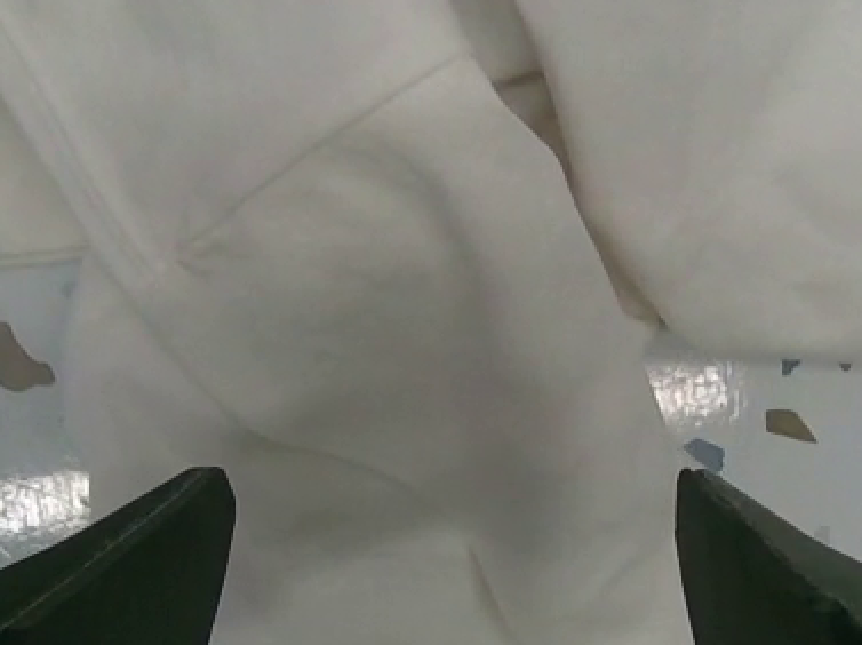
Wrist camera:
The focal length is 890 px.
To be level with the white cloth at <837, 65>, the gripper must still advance 10.2 cm.
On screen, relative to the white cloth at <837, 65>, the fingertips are lower.
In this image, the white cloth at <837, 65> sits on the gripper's right.
